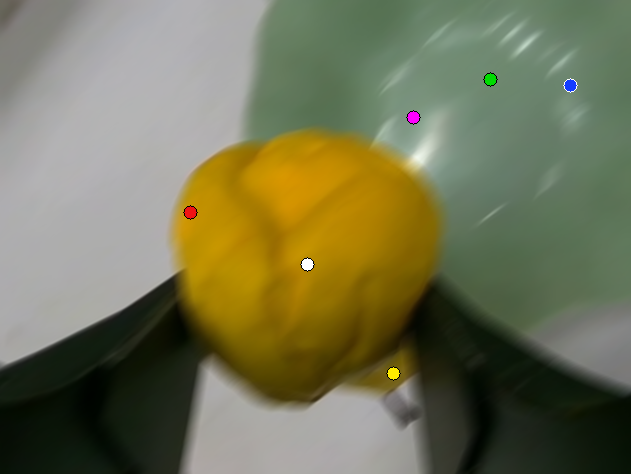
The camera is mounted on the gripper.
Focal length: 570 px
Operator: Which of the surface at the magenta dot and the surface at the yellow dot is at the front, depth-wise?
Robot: surface at the yellow dot
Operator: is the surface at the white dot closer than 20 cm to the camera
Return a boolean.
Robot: True
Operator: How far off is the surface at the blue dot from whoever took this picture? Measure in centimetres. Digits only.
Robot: 29.9
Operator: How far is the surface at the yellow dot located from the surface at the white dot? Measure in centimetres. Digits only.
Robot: 5.4
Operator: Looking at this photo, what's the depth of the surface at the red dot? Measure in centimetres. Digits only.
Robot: 11.9
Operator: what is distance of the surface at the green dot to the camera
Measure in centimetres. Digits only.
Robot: 32.2
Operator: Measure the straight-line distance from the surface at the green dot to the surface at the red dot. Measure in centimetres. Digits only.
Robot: 25.4
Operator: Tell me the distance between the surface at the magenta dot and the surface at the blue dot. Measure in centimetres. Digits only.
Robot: 8.8
